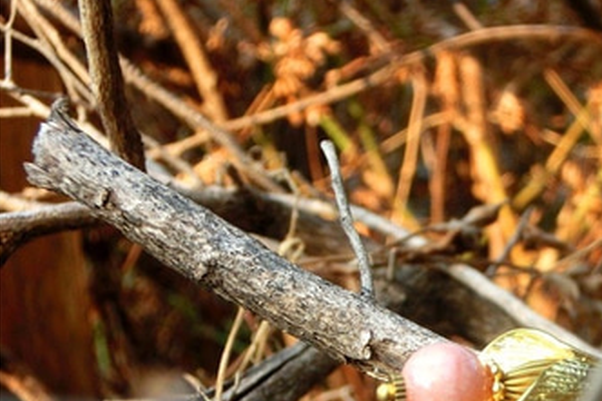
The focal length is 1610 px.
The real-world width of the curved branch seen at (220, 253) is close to 1.0 cm.
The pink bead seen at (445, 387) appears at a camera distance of 22.6 cm.
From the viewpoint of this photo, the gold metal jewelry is 23.1 cm away.
